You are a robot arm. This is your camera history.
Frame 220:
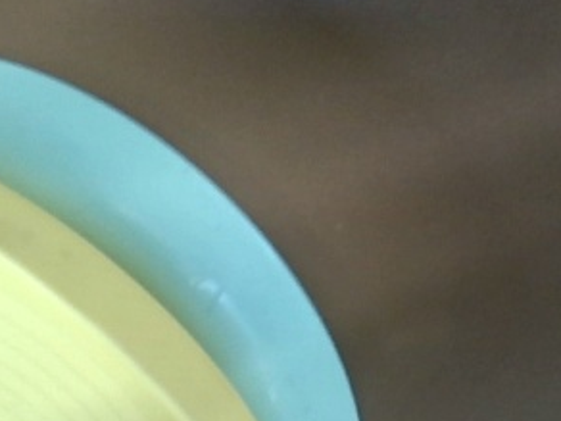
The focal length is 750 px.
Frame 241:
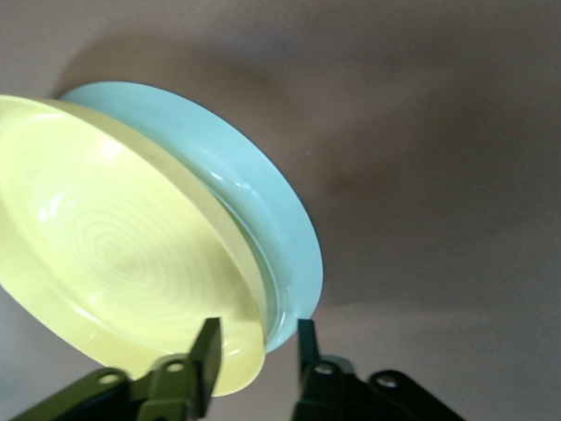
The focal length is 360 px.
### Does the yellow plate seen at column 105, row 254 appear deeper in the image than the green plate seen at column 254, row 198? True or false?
true

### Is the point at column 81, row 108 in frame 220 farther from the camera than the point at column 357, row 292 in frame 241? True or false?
false

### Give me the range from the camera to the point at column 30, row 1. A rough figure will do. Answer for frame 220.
roughly 16 cm

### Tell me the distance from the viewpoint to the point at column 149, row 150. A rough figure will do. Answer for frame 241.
roughly 14 cm

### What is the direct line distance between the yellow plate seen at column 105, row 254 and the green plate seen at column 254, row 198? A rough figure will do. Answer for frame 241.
roughly 11 cm

